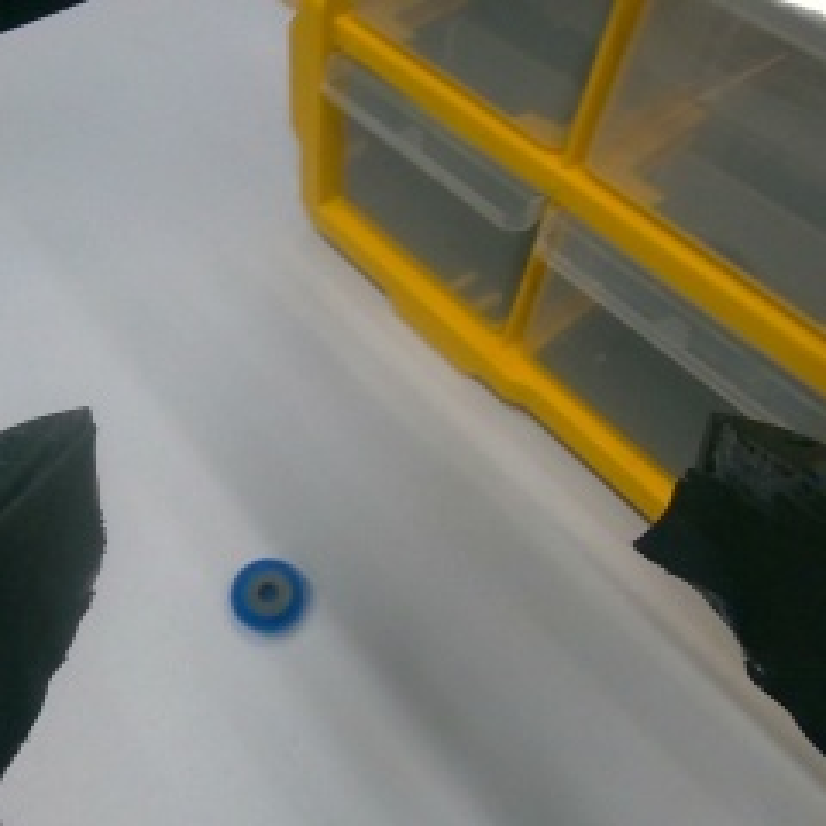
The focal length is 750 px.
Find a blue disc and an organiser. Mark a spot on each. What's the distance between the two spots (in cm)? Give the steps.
Blue disc: at (270, 590), depth ~ 28.9 cm
Organiser: at (820, 132), depth ~ 18.3 cm
Difference across the image ~ 19.8 cm
Depth difference = 28.9 - 18.3 = 10.6 cm
Straight-line distance = sqrt(difference across the image**2 + depth difference**2) = sqrt(19.8**2 + 10.6**2) = 22.5 cm
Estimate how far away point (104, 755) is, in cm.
26.0
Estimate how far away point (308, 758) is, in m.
0.259
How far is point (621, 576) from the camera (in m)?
0.295
